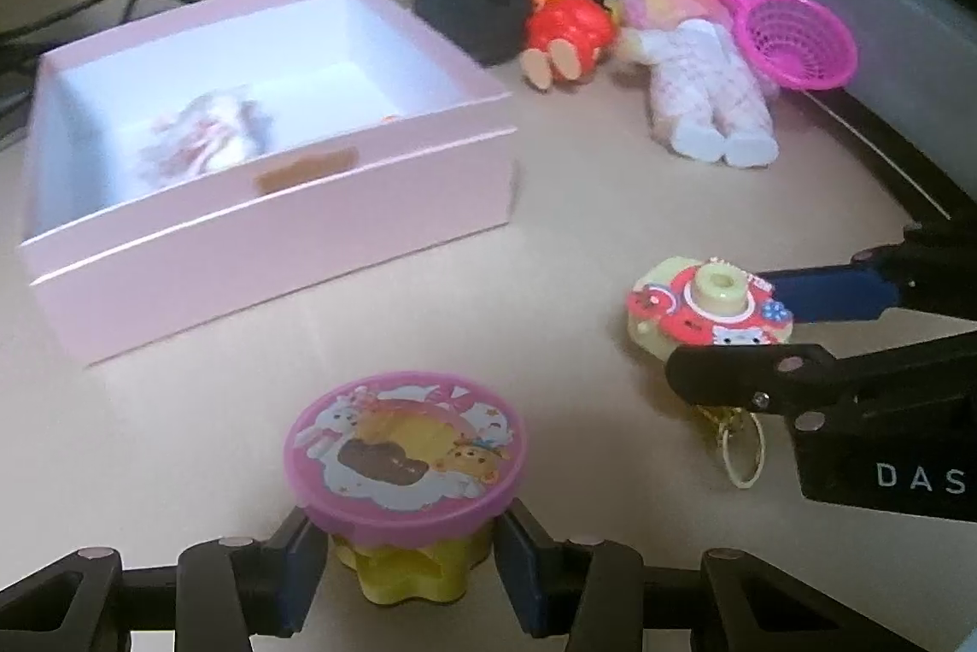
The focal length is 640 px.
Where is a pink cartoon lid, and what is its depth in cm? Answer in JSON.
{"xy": [406, 457], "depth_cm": 12.9}
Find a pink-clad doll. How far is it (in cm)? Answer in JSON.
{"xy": [704, 77], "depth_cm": 31.1}
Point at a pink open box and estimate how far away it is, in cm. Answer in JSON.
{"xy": [269, 239], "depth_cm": 23.1}
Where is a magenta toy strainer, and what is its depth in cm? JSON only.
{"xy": [798, 38], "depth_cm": 31.8}
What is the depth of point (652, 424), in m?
0.218
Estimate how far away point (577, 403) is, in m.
0.225
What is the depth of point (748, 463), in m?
0.206
